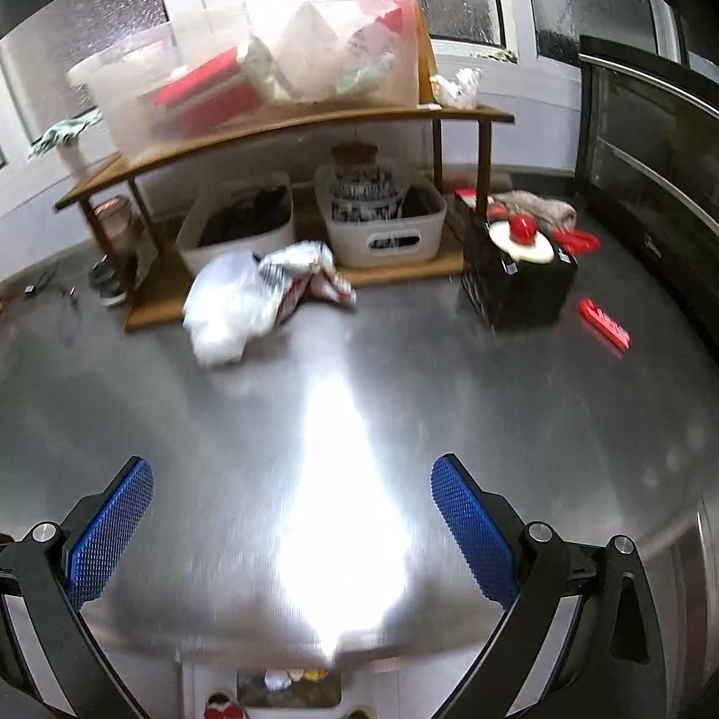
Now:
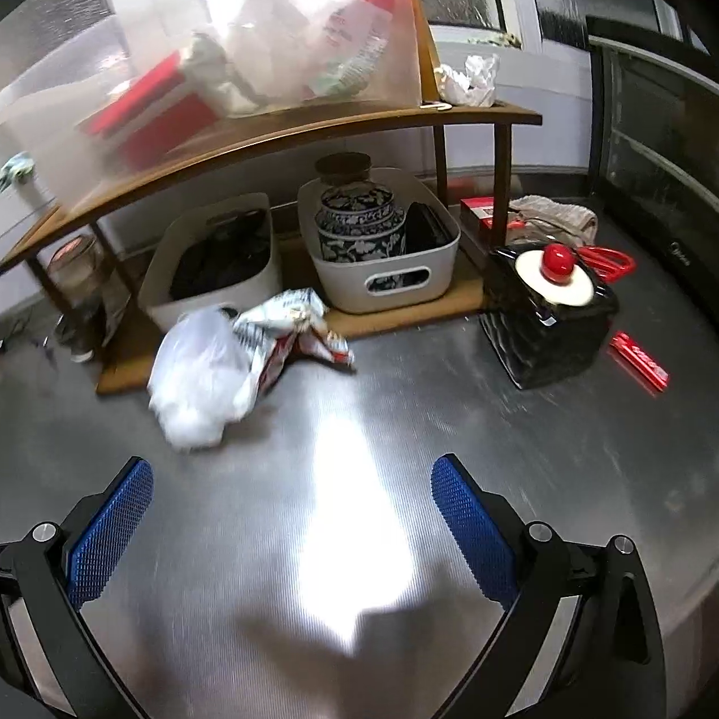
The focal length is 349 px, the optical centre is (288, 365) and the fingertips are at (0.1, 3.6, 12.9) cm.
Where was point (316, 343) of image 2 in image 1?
[326, 284]
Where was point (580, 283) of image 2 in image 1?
[541, 246]
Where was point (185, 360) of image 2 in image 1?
[218, 287]
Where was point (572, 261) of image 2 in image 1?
[536, 229]
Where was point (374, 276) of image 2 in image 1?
[374, 236]
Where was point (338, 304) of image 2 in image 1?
[343, 259]
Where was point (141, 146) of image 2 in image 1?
[196, 119]
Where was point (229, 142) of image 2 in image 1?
[268, 122]
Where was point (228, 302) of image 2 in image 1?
[254, 249]
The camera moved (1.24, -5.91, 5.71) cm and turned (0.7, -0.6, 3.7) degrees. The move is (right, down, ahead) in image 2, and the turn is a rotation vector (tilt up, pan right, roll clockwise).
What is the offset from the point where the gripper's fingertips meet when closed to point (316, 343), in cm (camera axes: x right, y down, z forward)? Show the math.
Match in image 1: (326, 284)
Lens distortion: small
Without the rotation = (326, 284) rotated by (-0.7, 0.6, -3.7) degrees = (324, 286)
Parallax in y = 286 - 343 = -57 px
Pixels from centre = 286 - 365 = -79 px
Depth = (focal length * move down - pixels from centre * move ahead) / parallax = (349 * (-5.91) - (-79) * 5.71) / (-57) = (-2062.59 - (-451.09)) / (-57) = -1611.5 / (-57) = 28.3 cm
Right of the camera = (x - centre x) * depth / focal length = (316 - 288) * 28.3 / 349 = 2.3 cm
Down from the camera = (y - centre y) * depth / focal length = (343 - 365) * 28.3 / 349 = -1.8 cm
From the fingertips = (right, down, depth) - fingertips = (2.3, -1.8, 28.3) - (0.1, 3.6, 12.9) = (2.2, -5.4, 15.4) cm
Would the fingertips close on that exact spot? no
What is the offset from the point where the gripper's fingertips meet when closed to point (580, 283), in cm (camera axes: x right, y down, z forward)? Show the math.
Match in image 1: (541, 246)
Lens distortion: too large to triangulate
Depth by eye: about 18.9 cm
Right of the camera: about 22.1 cm
Down from the camera: about -6.2 cm
From the fingertips = (right, down, depth) - fingertips = (22.1, -6.2, 18.9) - (0.1, 3.6, 12.9) = (22.0, -9.8, 6.0) cm
Would the fingertips close on that exact spot? no
